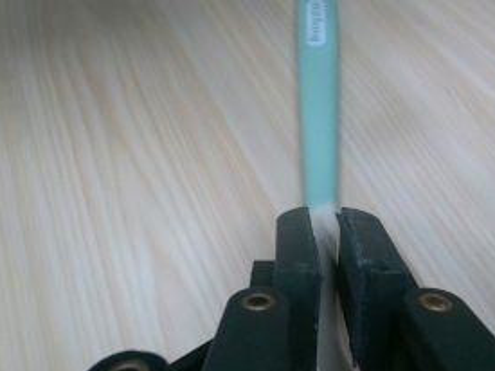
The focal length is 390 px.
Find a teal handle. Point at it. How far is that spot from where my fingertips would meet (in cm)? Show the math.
Where the fingertips would meet: pixel (321, 238), depth ≈ 11.2 cm
Teal handle: pixel (315, 18), depth ≈ 14.6 cm
Forward = object depth - fingertip depth = 14.6 - 11.2 = 3.4 cm
Right of the fingertips ≈ 0.1 cm
Down from the fingertips ≈ -8.0 cm
Straight-line distance = √(forward² + right² + down²) = √(3.4² + 0.1² + (-8.0)²) = 8.7 cm
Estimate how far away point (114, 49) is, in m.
0.158
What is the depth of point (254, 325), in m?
0.062
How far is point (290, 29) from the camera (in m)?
0.153
